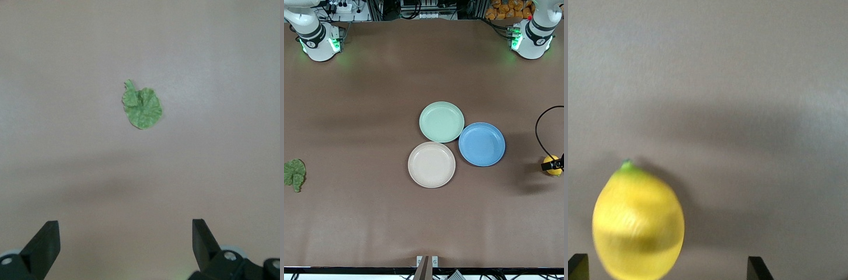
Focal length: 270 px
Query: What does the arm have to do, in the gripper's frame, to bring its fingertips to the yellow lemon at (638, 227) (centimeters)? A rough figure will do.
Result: left 2 centimetres, up 2 centimetres and forward 1 centimetre
